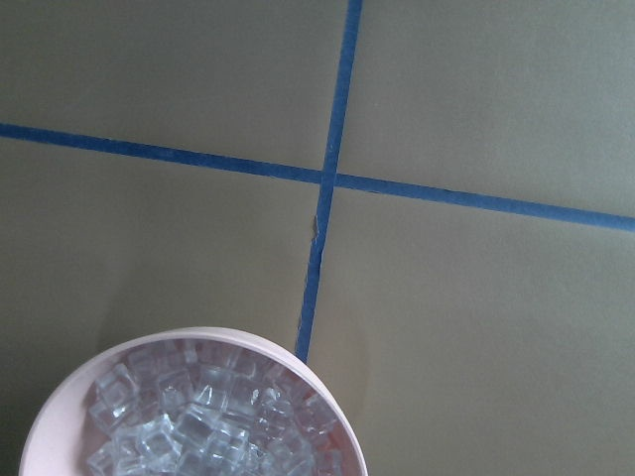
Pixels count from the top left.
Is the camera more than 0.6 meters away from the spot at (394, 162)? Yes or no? No
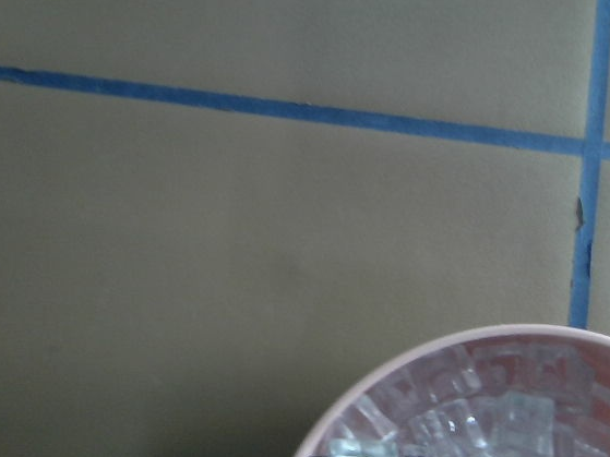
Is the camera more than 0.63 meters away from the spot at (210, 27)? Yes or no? No
